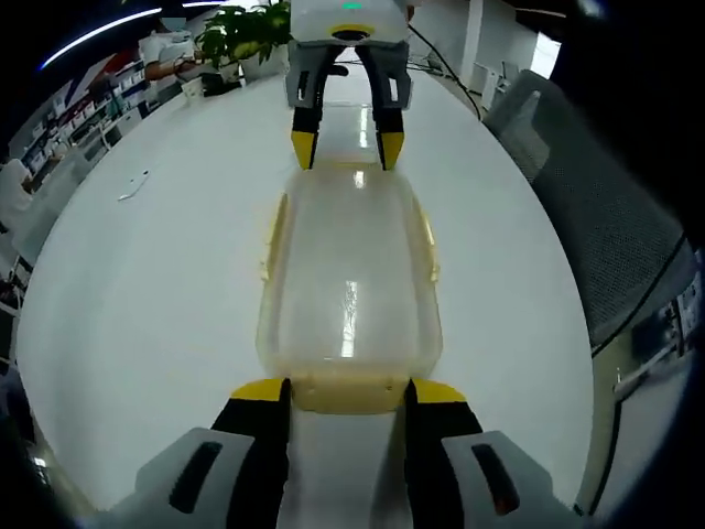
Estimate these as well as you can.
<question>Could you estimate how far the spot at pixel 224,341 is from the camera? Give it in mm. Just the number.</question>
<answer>131</answer>
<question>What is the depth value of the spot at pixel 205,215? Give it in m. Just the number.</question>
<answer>0.187</answer>
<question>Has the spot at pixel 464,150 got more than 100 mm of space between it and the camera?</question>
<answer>yes</answer>
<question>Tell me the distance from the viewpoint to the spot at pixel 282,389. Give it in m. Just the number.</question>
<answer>0.093</answer>
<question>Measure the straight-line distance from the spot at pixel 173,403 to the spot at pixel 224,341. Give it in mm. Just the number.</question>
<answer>64</answer>
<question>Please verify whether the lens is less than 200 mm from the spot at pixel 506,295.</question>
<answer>yes</answer>
